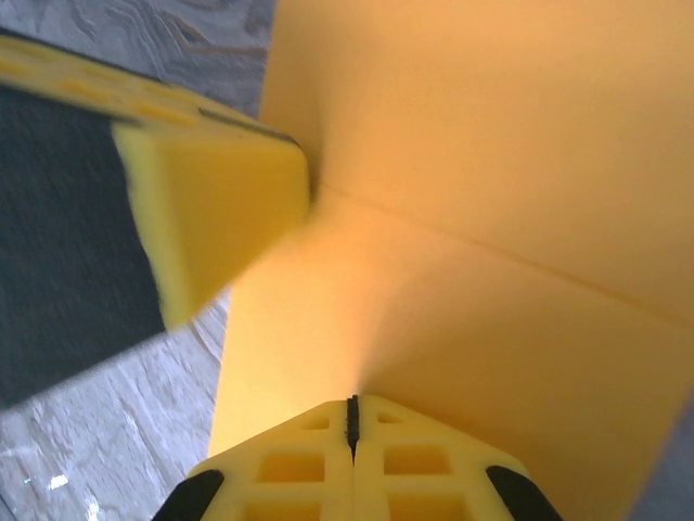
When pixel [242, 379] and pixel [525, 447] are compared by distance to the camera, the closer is pixel [525, 447].
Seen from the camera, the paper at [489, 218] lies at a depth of 75 millimetres.
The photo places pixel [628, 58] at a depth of 61 millimetres.
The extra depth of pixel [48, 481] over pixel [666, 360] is 145 millimetres.
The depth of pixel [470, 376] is 81 millimetres.
